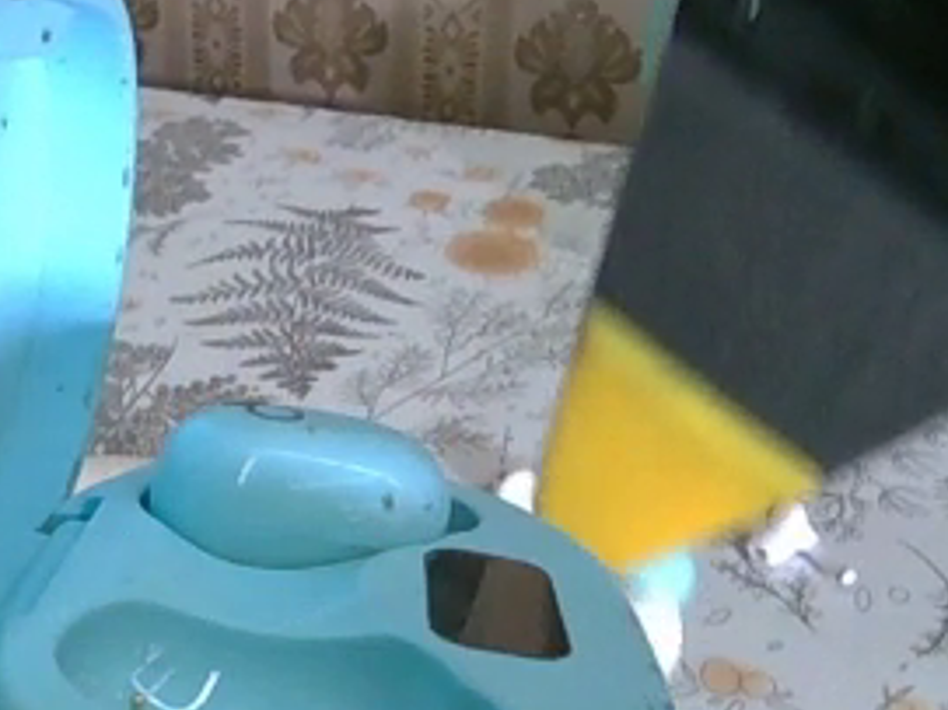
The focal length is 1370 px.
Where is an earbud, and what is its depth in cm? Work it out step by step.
Pixel: (264, 484)
Endpoints: (152, 487), (449, 487)
Apparent size = 449 - 152 = 297 px
Actual size ~ 2.0 cm
Distance = focal length * actual size / apparent size = 1370 * 2.0 / 297 = 9.2 cm
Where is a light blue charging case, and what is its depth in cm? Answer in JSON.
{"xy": [435, 683], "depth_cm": 7.3}
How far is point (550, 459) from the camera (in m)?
0.180
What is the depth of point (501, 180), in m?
0.654
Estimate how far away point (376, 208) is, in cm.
62.8
